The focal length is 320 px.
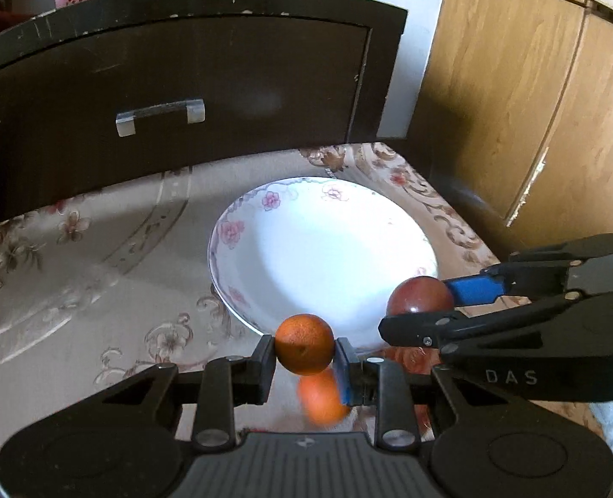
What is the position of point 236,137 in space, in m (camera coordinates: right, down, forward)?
(-0.078, -0.126, 0.336)

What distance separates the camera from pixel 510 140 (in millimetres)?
610

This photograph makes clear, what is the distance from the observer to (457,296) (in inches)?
7.19

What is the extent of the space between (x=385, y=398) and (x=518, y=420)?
0.124ft

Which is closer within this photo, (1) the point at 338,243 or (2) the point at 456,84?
(1) the point at 338,243

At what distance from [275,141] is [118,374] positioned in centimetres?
29.5

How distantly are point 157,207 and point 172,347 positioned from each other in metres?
0.160

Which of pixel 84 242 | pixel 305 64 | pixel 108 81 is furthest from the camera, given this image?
pixel 305 64

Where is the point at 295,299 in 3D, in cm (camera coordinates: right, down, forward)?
(-0.9, 3.9, 24.7)

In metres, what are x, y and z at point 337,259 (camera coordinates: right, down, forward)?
(0.027, 0.009, 0.278)

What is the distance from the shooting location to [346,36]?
296mm

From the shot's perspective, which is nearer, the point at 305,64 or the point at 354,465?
the point at 354,465

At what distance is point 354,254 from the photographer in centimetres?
28.4

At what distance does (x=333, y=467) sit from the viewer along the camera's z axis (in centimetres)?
4.7

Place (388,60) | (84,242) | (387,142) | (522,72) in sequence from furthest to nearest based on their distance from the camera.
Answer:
(387,142)
(522,72)
(388,60)
(84,242)

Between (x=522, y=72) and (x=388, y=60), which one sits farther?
(x=522, y=72)

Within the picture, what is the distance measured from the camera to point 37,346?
180 mm

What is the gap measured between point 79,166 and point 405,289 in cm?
33.5

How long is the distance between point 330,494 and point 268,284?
213 mm

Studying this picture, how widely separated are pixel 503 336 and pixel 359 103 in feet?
1.124

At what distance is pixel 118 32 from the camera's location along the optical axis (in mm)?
201

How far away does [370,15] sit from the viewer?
0.923 ft

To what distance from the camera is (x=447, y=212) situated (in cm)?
35.8
